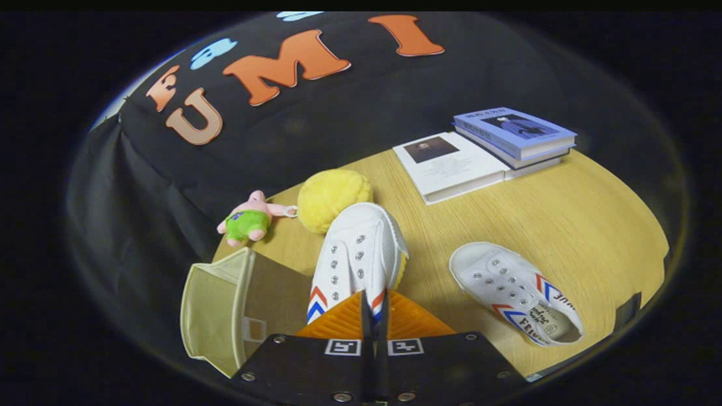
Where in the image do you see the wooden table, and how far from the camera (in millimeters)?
(539,224), 236 millimeters

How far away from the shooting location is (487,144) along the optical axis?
0.37m

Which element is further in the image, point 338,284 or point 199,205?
point 199,205

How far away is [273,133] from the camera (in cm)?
67.7

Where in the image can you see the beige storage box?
(226,308)

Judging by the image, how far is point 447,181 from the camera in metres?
0.36

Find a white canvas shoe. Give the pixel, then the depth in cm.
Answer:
(356, 250), 15.3 cm

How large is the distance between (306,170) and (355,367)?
0.80 m

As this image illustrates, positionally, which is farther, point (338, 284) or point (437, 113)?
point (437, 113)

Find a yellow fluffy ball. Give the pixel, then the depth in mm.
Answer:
(333, 196), 357 mm

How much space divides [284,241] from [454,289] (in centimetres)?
38.6

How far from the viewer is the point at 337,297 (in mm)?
131

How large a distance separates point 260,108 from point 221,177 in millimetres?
390

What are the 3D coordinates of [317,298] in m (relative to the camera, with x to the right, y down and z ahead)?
(-0.033, 0.078, 0.138)

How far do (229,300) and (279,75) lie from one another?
2.334 feet

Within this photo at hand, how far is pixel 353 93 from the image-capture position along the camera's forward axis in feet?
1.97

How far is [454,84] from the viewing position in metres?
0.57

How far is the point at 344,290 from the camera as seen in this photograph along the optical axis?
13.2 cm

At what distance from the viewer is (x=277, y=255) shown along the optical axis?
0.44m

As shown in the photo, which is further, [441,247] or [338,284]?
[441,247]

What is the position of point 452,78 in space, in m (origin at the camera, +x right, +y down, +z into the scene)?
(0.293, -0.490, 0.550)

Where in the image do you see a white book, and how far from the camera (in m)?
(450, 165), 0.393 m
